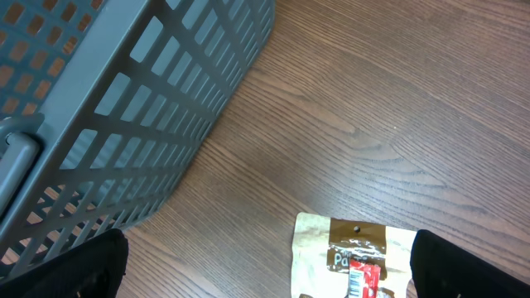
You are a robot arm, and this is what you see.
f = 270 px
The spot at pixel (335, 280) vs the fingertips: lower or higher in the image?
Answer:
Lower.
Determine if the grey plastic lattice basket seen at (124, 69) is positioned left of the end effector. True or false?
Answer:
True
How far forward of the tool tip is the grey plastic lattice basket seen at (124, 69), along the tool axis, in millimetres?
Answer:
About 76 mm.
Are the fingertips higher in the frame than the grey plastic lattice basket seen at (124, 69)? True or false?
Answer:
False.
